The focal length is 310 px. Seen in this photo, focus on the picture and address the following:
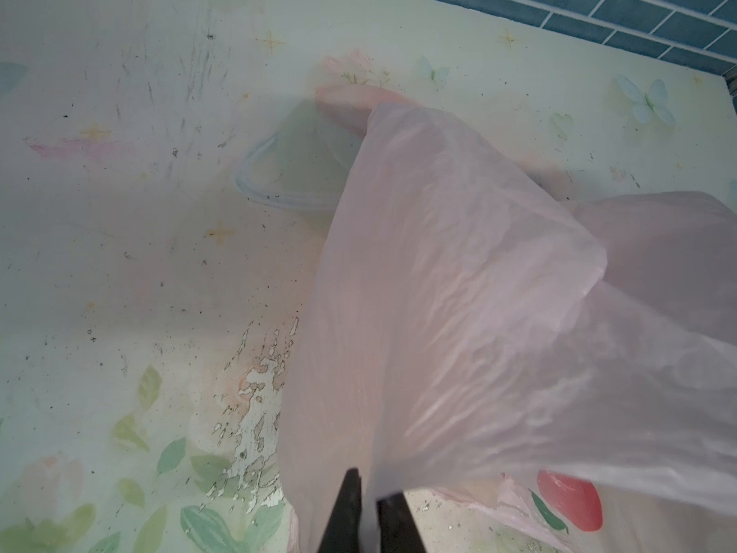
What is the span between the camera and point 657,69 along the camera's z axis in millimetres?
547

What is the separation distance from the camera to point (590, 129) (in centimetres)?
46.5

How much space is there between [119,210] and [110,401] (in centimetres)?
15.3

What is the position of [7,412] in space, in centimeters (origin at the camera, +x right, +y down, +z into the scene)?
(-26.9, 9.3, 22.1)

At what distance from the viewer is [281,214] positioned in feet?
1.035

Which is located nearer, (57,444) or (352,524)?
(352,524)

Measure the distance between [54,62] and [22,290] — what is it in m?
0.206

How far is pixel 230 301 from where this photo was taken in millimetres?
280

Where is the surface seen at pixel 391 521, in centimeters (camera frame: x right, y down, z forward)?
(0.5, 5.2, 6.7)

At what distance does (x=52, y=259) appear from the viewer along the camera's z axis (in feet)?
0.845

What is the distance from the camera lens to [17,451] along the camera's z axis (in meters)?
0.216

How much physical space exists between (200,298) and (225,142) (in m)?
0.152

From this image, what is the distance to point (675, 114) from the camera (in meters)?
0.527

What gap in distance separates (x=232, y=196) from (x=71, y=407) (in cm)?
20.6

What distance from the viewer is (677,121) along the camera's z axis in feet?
1.715

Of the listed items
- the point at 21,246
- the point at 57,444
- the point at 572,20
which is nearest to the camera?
the point at 57,444

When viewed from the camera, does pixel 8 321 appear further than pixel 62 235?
No

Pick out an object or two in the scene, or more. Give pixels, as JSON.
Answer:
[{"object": "bag", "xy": [488, 311]}]
